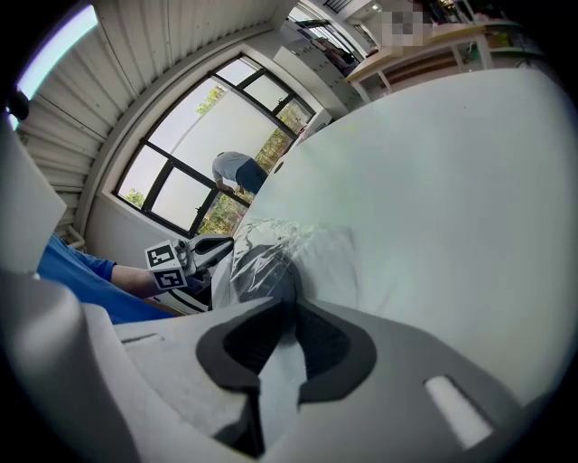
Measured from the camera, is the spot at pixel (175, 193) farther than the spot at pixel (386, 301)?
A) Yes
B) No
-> A
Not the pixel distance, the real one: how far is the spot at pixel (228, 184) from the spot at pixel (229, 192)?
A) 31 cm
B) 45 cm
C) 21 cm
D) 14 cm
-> D
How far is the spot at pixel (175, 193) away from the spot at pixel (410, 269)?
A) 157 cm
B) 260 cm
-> B
